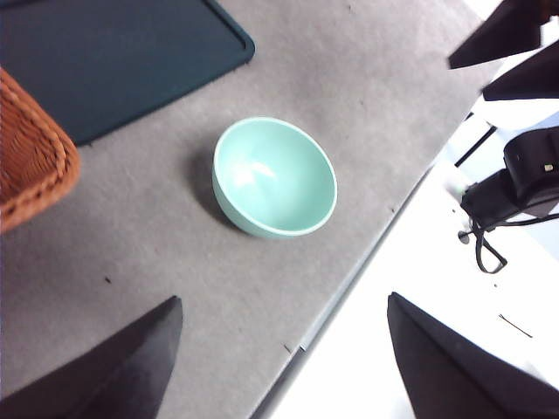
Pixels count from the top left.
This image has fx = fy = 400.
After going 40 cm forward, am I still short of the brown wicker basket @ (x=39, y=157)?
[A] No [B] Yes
[A] No
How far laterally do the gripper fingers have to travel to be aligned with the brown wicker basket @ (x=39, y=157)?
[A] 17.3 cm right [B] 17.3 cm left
[B] 17.3 cm left
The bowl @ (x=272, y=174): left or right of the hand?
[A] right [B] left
[B] left
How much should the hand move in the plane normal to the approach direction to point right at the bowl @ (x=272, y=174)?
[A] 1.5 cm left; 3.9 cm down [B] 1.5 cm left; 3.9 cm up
[A] 1.5 cm left; 3.9 cm down
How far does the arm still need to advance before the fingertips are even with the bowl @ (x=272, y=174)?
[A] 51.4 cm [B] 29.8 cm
[B] 29.8 cm
